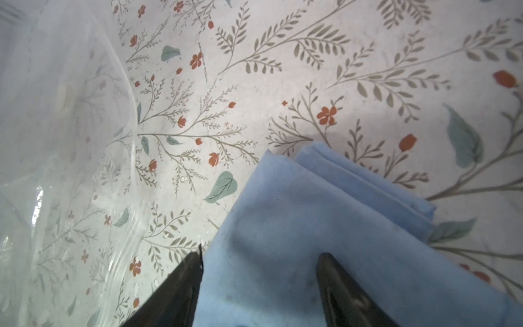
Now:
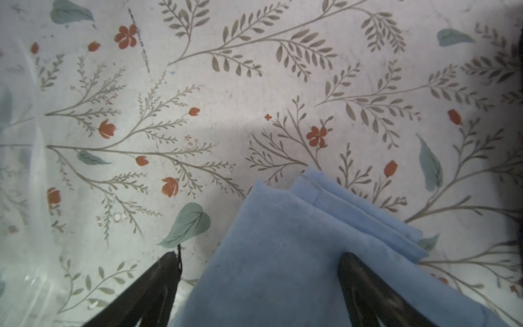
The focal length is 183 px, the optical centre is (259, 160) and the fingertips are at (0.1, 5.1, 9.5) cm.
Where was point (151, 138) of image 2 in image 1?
[205, 125]
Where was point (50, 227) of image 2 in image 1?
[150, 183]
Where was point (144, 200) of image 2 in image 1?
[198, 168]
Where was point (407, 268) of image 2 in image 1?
[406, 240]
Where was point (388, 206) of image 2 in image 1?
[403, 182]
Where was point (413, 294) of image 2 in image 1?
[411, 271]
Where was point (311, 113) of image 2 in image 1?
[322, 95]
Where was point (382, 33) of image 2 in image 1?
[401, 8]
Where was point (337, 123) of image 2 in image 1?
[347, 102]
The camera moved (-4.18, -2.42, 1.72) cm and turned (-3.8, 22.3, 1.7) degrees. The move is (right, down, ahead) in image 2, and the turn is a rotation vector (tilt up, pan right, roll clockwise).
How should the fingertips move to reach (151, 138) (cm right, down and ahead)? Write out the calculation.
Match in image 1: (205, 125)
Lens distortion: small
Corrected for the turn = (205, 125) rotated by (3.8, -22.3, -1.7) degrees = (109, 106)
Parallax in x = 109 − 151 = -42 px
Pixels from centre = 109 − 259 = -150 px
Depth = (focal length × move right − pixels from centre × move ahead) / parallax = (183 × (-4.18) − (-150) × 1.72) / (-42) = (-764.94 − (-258)) / (-42) = -506.94 / (-42) = 12.1 cm
Right of the camera = (x − centre x) × depth / focal length = (151 − 259) × 12.1 / 183 = -7.1 cm
Down from the camera = (y − centre y) × depth / focal length = (138 − 160) × 12.1 / 183 = -1.5 cm
Offset = (right, down, depth) − fingertips = (-7.1, -1.5, 12.1) − (0.1, 5.1, 9.5) = (-7.2, -6.6, 2.6) cm
Is that point where the fingertips would close? no
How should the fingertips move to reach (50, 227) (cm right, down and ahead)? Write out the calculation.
Match in image 1: (150, 183)
Lens distortion: small
Corrected for the turn = (150, 183) rotated by (3.8, -22.3, -1.7) degrees = (18, 184)
Parallax in y = 184 − 227 = -43 px
Pixels from centre = 184 − 160 = 24 px
Depth = (focal length × move down − pixels from centre × move ahead) / parallax = (183 × (-2.42) − 24 × 1.72) / (-43) = (-442.86 − 41.28) / (-43) = -484.14 / (-43) = 11.3 cm
Right of the camera ≈ -12.9 cm
Down from the camera ≈ 3.9 cm
Offset = (right, down, depth) − fingertips = (-12.9, 3.9, 11.3) − (0.1, 5.1, 9.5) = (-13.0, -1.2, 1.8) cm
Is that point where the fingertips would close? no
